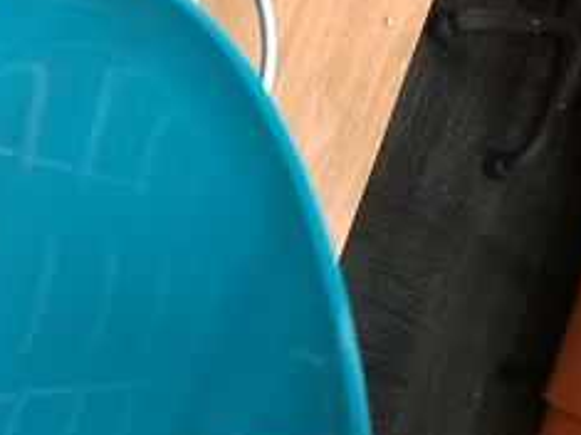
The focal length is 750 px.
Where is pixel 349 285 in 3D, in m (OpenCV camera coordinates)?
(0.119, 0.136, 1.510)

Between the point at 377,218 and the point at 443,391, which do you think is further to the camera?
the point at 443,391

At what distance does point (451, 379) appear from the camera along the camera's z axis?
1771 mm

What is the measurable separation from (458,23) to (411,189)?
34.6 cm

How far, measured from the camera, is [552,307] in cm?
199.2

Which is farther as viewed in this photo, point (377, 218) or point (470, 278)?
point (470, 278)

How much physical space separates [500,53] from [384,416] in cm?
83.7

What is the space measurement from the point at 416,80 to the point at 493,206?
0.41 metres

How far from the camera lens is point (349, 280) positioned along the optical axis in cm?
150.8

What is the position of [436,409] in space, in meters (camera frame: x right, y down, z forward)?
(0.336, 0.440, 1.756)

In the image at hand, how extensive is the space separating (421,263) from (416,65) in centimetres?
42.4

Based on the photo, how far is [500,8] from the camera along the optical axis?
5.341 ft

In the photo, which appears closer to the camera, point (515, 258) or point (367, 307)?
point (367, 307)

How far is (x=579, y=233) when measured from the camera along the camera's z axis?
2010 millimetres

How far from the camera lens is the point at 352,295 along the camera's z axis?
59.75 inches

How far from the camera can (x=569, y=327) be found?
5.755 ft

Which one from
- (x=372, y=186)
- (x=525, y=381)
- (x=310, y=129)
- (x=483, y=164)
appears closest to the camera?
(x=310, y=129)

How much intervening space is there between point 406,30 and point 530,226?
1.52 m

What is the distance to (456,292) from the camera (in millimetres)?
1726

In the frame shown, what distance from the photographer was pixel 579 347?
1.72 m

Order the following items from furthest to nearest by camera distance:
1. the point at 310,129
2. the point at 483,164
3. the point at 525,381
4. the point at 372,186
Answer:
the point at 525,381, the point at 483,164, the point at 372,186, the point at 310,129

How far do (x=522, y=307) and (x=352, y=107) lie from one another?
1.61 meters

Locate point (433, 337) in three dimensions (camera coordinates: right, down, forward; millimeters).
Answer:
(322, 269, 1706)
